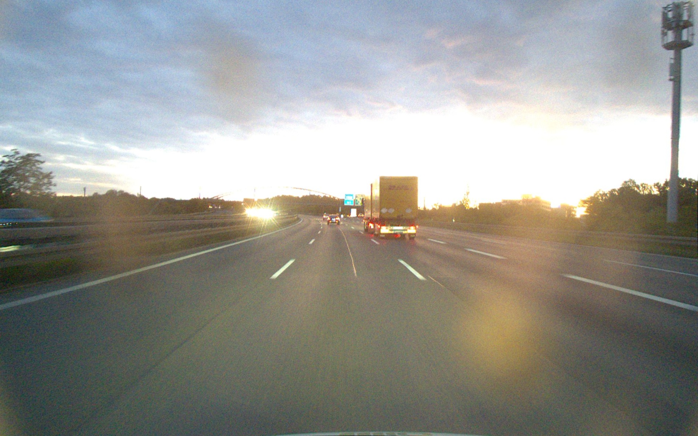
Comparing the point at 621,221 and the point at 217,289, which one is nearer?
the point at 217,289

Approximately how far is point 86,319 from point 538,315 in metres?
6.79

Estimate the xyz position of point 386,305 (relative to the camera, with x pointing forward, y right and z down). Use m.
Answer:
(10.09, 0.55, 1.50)

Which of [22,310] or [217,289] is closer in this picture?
[22,310]

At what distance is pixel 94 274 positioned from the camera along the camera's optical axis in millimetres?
15241

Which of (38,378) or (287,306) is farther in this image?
(287,306)

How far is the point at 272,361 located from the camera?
6.23 metres

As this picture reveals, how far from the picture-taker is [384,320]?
865 cm

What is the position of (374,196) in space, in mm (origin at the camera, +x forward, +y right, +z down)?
(42701, 1483, -1253)

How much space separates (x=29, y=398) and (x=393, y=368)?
128 inches

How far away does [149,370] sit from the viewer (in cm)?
579

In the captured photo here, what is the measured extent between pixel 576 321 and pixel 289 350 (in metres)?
4.29

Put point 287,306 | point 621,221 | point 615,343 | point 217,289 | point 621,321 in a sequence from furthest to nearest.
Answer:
point 621,221, point 217,289, point 287,306, point 621,321, point 615,343

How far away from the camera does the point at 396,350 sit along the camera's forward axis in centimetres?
675

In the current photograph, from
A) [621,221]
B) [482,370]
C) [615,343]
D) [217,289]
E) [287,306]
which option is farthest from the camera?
[621,221]

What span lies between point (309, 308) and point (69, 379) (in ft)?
15.7

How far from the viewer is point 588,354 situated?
21.2 ft

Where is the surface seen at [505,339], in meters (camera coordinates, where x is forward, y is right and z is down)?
(7.26, 1.87, 1.47)

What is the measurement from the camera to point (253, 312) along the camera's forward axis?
30.7 feet

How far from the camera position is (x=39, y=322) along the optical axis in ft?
27.8

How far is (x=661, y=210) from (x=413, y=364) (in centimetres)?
3352

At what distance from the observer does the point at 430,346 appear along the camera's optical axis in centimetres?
688

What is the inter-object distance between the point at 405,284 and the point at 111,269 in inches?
337
